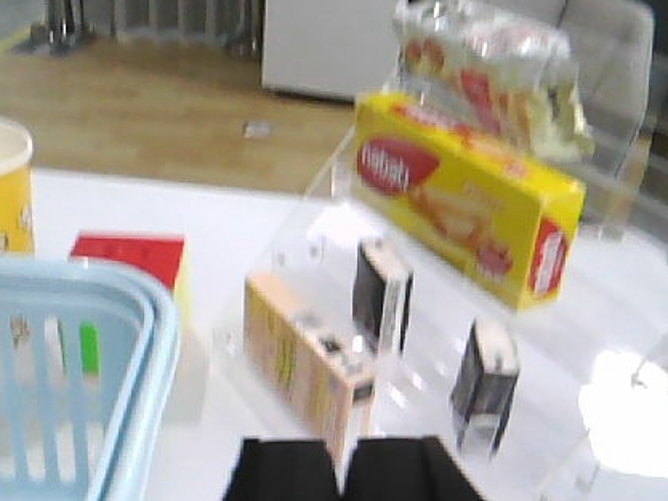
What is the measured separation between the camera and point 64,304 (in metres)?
0.44

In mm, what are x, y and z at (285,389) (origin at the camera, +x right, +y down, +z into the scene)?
(-37, 109, 610)

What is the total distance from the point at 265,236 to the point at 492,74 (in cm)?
40.6

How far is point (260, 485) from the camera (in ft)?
0.32

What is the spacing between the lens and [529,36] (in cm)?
51.4

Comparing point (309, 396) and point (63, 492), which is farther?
point (309, 396)

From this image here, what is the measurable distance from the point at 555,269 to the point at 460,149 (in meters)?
0.10

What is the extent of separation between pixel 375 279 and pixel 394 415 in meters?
0.11

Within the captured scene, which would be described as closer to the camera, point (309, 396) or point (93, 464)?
point (93, 464)

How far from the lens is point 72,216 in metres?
0.86

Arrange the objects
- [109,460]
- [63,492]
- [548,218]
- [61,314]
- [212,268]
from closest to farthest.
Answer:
[109,460] → [61,314] → [548,218] → [63,492] → [212,268]

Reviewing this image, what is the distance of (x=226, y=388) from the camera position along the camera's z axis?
0.64 metres

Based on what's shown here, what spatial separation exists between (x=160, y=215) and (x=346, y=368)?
1.377 ft

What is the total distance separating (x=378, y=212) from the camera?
609mm

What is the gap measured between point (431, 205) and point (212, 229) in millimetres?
373

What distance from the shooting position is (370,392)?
53.7 cm

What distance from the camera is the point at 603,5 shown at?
1498 millimetres

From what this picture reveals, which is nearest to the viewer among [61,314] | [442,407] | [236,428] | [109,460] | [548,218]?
[109,460]

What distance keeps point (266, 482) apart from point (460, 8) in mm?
511

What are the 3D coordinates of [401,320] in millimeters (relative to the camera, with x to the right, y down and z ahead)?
(48, 50, 556)

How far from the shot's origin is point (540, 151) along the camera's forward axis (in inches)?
20.51

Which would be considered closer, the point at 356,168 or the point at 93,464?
the point at 93,464

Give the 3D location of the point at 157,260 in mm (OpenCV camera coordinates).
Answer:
(-140, 8, 628)
